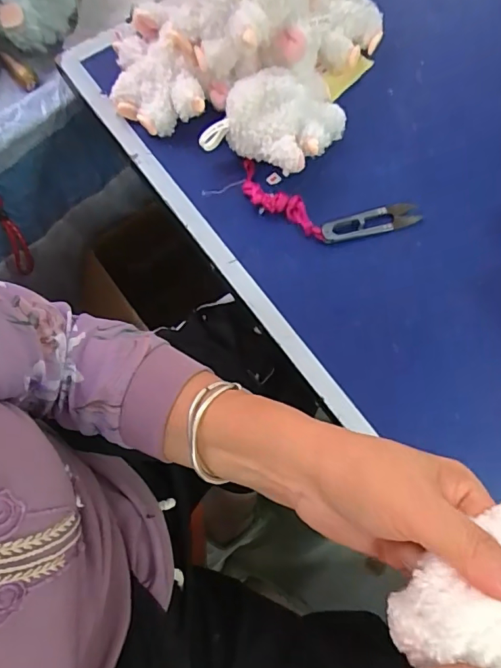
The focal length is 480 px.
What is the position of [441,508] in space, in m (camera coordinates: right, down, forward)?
(0.090, 0.085, 0.233)

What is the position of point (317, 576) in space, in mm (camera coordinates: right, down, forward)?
(124, 462, 874)

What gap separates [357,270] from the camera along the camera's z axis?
1.588 feet

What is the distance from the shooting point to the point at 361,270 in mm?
485

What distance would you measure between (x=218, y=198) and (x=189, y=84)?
0.329 ft

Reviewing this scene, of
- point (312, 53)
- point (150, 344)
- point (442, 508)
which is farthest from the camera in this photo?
point (312, 53)

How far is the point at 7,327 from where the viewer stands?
0.957 ft

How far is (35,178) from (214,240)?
0.25 meters

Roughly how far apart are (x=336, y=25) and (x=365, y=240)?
0.706ft

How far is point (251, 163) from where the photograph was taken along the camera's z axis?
49.0 cm

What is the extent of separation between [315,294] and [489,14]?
391 millimetres

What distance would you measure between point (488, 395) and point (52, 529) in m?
0.39

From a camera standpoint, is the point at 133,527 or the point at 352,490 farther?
the point at 133,527

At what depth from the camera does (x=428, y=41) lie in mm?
580

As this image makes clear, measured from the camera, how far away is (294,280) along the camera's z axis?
18.91 inches

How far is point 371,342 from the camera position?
1.567 ft

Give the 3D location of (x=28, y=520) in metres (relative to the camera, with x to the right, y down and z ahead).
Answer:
(-0.125, 0.106, 0.246)

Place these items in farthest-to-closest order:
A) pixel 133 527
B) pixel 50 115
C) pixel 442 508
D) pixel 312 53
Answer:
1. pixel 50 115
2. pixel 312 53
3. pixel 133 527
4. pixel 442 508

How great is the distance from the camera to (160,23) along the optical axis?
47.9cm

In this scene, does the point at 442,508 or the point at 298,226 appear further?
the point at 298,226

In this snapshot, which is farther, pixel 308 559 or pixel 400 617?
pixel 308 559

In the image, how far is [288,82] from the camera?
0.46 metres

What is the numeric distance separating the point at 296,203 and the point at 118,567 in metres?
0.36
